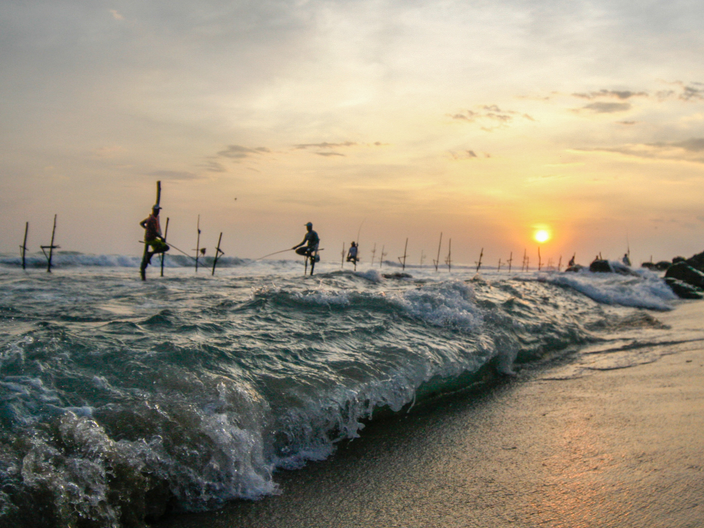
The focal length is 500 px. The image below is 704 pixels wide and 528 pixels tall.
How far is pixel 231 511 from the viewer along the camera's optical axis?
2.48 m

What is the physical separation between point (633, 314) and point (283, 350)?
31.0 feet

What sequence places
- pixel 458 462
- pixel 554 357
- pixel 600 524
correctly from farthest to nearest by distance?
pixel 554 357
pixel 458 462
pixel 600 524

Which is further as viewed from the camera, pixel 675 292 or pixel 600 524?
pixel 675 292

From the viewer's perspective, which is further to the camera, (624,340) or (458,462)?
(624,340)

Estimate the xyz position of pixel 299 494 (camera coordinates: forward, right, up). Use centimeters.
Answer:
(268, -29, -125)

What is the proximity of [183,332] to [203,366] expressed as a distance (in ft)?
3.73

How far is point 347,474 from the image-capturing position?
2930 millimetres

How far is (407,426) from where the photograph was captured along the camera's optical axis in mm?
3782

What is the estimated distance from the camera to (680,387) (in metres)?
4.42

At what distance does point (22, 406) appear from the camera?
2.72 meters

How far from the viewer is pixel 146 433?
2.71 m

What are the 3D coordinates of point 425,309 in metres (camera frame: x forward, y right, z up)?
(6.49, 0.97, -0.60)

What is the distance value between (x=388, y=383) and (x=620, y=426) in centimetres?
178

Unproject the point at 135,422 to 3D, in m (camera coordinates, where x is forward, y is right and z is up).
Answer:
(2.76, -1.19, -0.88)

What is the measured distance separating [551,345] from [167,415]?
5.55 meters

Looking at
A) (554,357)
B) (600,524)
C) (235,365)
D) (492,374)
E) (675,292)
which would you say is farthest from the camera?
(675,292)

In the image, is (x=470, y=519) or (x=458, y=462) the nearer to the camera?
(x=470, y=519)

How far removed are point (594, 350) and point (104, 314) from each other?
6473 mm

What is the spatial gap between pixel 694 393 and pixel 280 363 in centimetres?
358

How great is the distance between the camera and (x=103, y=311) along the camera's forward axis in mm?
6435

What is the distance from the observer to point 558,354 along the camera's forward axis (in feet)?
21.7

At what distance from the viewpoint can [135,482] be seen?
95.8 inches
